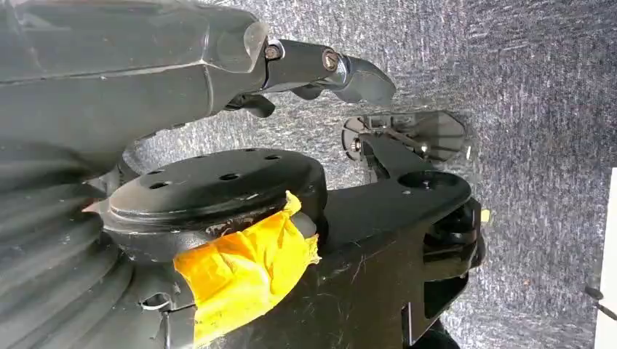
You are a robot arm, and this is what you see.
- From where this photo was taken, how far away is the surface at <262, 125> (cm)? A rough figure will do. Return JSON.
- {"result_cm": 70}
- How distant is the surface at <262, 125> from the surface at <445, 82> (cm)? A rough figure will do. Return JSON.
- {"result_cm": 39}
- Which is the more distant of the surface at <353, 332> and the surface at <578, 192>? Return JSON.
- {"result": "surface at <578, 192>"}
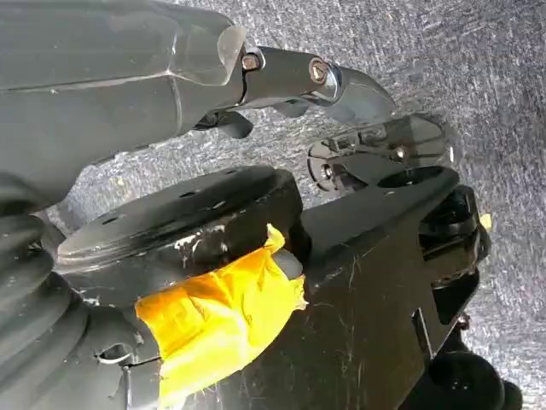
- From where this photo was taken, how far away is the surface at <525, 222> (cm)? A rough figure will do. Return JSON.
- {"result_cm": 51}
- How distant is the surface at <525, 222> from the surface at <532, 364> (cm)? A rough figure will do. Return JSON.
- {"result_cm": 26}
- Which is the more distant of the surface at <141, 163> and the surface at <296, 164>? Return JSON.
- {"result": "surface at <141, 163>"}
